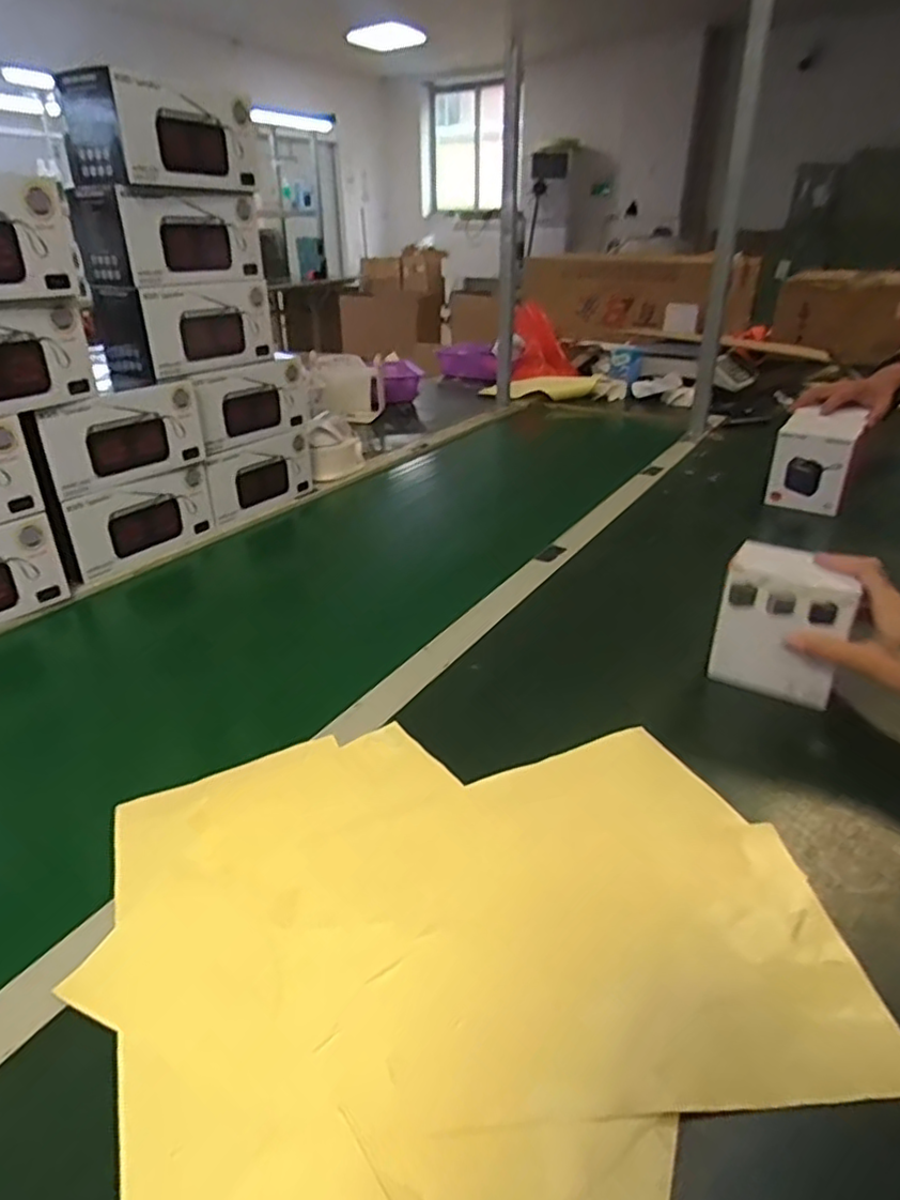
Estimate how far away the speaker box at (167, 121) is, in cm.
80.1
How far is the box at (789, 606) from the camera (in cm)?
59.1
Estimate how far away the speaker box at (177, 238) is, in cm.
86.6
